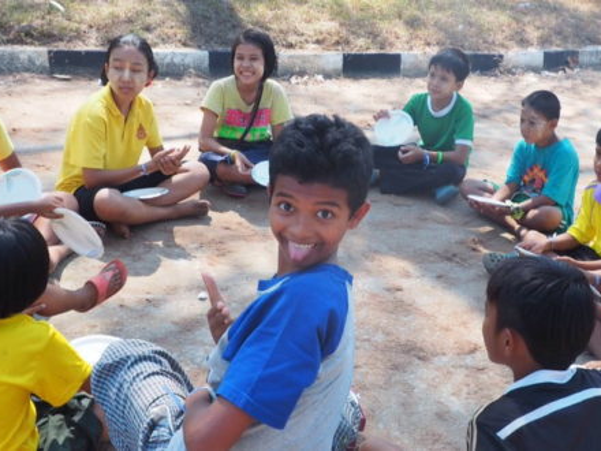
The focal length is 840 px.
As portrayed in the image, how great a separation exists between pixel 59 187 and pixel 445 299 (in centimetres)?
197

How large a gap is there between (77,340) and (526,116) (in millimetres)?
2599

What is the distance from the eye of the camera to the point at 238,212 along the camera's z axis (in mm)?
4554

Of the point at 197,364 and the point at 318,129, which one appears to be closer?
the point at 318,129

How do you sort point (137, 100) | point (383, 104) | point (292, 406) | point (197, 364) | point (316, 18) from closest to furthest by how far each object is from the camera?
point (292, 406), point (197, 364), point (137, 100), point (383, 104), point (316, 18)

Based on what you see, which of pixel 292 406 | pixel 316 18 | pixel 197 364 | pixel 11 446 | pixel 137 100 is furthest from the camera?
pixel 316 18

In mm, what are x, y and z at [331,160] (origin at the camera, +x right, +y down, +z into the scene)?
(68, -142, 1838)

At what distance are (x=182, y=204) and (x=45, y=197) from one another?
1.03 metres

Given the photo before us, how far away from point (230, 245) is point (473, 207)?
4.63 ft

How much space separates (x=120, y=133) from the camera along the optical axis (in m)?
4.16

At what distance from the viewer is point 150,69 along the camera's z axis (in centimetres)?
415

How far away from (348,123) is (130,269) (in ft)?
6.69

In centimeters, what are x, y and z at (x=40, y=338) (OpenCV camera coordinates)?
(-66, 29, 218)

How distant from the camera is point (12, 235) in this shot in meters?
2.17

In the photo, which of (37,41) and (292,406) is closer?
(292,406)

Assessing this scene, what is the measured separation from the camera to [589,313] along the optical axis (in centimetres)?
190

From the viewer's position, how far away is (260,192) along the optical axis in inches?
193

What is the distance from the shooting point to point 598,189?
12.4ft

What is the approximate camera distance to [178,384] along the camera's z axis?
92.2 inches

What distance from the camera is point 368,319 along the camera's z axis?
11.2 ft

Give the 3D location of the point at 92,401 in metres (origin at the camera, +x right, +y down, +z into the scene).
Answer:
(-0.60, 0.51, 2.47)

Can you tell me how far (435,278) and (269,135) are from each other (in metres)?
1.56

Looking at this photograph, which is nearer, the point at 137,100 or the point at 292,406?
the point at 292,406
